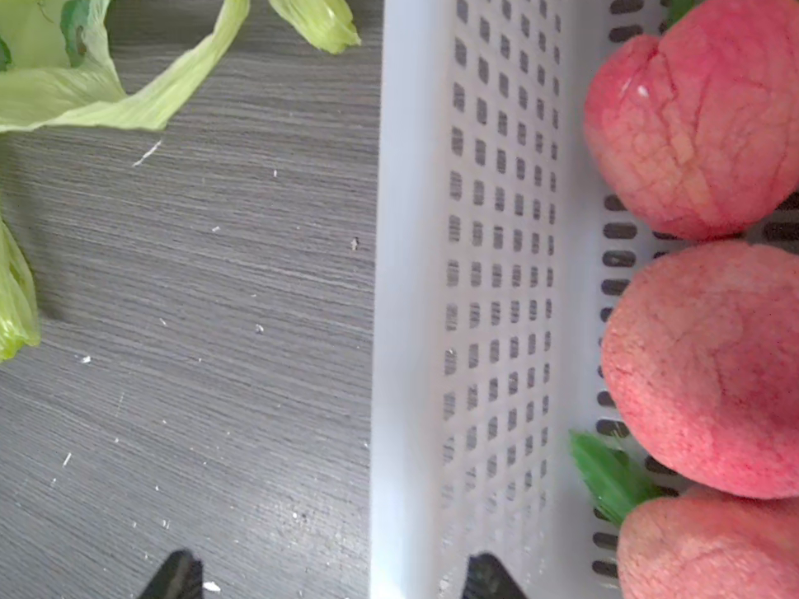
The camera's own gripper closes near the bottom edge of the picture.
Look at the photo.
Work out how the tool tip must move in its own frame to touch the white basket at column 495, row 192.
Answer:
right by 4.1 cm, then up by 3.4 cm, then forward by 8.8 cm
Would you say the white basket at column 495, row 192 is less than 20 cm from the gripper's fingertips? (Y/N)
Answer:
Y
